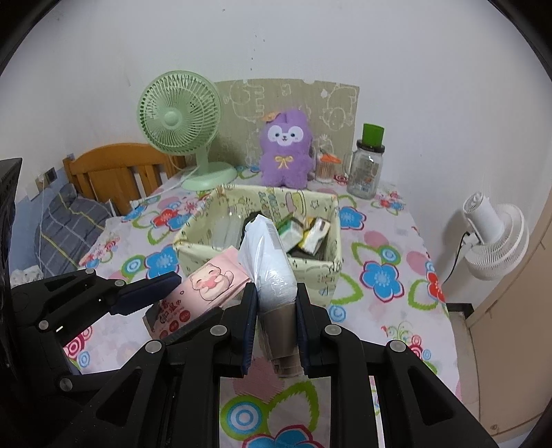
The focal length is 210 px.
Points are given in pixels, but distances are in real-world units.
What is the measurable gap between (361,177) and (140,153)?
763mm

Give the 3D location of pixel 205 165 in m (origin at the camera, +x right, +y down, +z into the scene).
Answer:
(-0.194, -0.200, 0.554)

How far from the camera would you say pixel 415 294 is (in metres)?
0.279

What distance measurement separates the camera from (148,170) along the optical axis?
2.306 feet

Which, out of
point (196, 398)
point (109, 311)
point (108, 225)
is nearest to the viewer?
point (196, 398)

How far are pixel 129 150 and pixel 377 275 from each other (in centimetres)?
91.3

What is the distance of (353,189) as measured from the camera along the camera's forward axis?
0.502 meters

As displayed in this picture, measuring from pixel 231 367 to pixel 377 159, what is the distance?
1.649 ft

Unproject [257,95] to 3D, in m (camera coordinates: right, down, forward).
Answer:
(-0.047, -0.403, 0.512)

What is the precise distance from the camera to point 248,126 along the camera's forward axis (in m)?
0.578

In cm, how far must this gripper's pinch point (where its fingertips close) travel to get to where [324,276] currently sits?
9.8

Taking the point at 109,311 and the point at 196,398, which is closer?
the point at 196,398

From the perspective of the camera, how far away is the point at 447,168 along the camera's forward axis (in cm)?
49.3

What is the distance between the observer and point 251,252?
0.123 meters

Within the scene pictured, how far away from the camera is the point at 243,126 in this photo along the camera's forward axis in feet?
1.906

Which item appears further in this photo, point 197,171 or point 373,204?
point 197,171

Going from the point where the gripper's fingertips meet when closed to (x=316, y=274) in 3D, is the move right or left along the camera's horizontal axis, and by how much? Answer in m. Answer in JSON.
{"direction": "right", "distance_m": 0.042}

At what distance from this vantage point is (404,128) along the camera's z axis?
472 mm

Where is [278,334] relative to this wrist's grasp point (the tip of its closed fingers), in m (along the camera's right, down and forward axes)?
(0.001, 0.014, -0.028)

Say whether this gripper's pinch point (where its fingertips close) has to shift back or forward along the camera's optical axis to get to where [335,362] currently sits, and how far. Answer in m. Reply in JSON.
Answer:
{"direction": "back", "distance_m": 0.065}

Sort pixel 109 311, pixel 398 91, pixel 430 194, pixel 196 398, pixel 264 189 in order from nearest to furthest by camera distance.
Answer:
pixel 196 398 → pixel 109 311 → pixel 264 189 → pixel 398 91 → pixel 430 194

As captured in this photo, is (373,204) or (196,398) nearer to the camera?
(196,398)

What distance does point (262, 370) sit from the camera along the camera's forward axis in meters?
0.208

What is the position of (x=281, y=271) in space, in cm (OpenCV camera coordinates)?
(0.4, 1.9, 11.1)

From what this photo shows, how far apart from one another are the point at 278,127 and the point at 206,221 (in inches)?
13.61

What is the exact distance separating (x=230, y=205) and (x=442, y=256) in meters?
0.882
